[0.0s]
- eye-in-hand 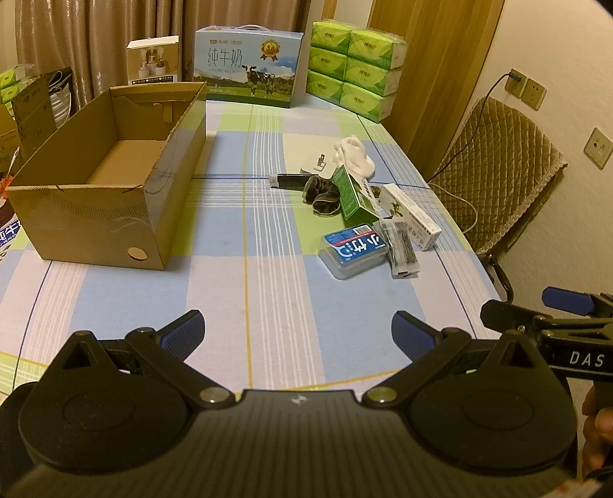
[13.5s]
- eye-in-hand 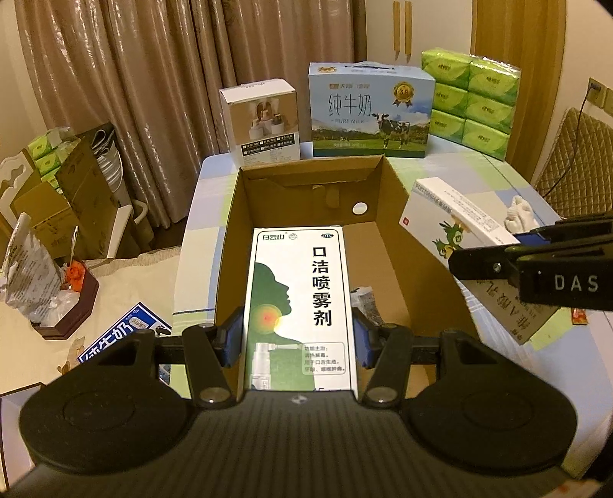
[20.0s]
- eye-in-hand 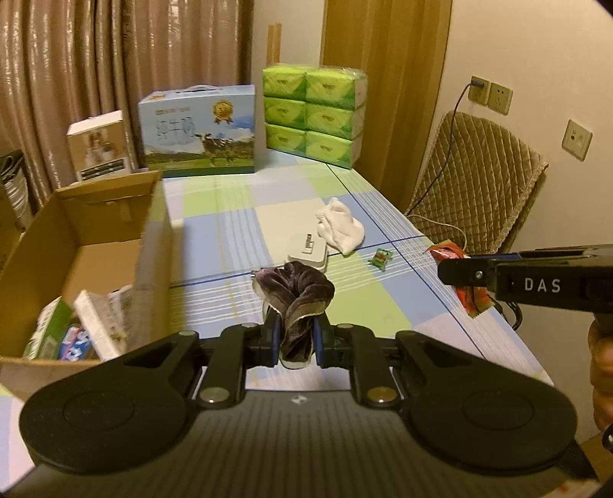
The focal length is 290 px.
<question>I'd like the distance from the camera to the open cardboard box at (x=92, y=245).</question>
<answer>44.2 cm</answer>
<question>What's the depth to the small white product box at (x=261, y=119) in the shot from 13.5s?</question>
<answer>50.4 cm</answer>
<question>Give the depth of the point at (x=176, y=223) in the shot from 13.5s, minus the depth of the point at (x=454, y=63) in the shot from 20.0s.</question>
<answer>94.1 cm</answer>
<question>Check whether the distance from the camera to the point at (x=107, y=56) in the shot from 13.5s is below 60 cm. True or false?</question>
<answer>False</answer>
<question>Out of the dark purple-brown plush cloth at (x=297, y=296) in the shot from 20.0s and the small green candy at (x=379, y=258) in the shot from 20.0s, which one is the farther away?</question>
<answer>The small green candy</answer>
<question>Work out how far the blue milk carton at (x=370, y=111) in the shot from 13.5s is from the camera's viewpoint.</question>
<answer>55.9 cm</answer>
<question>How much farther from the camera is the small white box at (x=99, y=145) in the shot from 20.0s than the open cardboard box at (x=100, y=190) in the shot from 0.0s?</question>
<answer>25.8 cm</answer>
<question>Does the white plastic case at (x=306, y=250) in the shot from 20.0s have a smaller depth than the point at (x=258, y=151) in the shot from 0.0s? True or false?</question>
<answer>True</answer>
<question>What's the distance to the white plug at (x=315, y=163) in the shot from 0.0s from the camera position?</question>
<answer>49.3 cm</answer>
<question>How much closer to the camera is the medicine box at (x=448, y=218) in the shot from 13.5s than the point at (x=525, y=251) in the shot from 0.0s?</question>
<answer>56.2 cm</answer>
